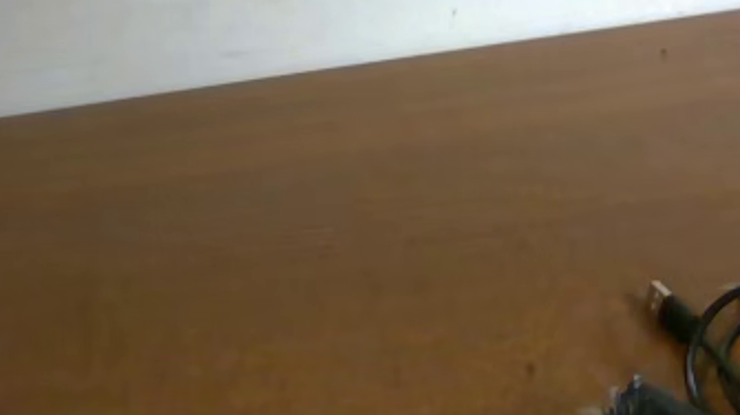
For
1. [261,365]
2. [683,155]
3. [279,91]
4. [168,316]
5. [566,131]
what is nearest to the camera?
[261,365]

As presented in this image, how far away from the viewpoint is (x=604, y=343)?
333 millimetres

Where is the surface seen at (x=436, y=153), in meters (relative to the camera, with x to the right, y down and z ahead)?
(0.042, -0.036, 0.481)

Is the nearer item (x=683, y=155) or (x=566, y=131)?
(x=683, y=155)

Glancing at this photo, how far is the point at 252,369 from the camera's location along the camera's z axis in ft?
1.087

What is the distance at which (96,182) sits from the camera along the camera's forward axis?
48.7 centimetres

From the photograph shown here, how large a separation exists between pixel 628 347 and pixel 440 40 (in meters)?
0.362

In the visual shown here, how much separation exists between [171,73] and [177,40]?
0.103 feet

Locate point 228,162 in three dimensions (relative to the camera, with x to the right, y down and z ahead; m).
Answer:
(-0.100, -0.032, 0.495)

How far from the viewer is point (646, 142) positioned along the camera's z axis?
1.546ft

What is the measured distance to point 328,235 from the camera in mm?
415

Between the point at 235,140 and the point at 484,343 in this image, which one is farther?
the point at 235,140

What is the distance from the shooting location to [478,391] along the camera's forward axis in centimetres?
31.6

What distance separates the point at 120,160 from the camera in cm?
50.9

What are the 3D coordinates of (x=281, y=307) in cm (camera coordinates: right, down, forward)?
(-4.6, 5.1, 36.7)

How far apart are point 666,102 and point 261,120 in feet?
0.938

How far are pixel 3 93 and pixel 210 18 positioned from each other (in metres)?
0.200

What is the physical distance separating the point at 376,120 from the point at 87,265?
0.757 feet

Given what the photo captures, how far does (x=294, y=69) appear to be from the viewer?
0.622m

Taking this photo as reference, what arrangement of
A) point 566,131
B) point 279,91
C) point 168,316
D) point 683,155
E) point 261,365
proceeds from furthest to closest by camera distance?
point 279,91 → point 566,131 → point 683,155 → point 168,316 → point 261,365

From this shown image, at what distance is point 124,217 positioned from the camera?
0.446 meters

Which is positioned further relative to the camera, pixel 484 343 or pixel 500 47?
pixel 500 47

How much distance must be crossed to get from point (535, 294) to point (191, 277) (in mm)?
181
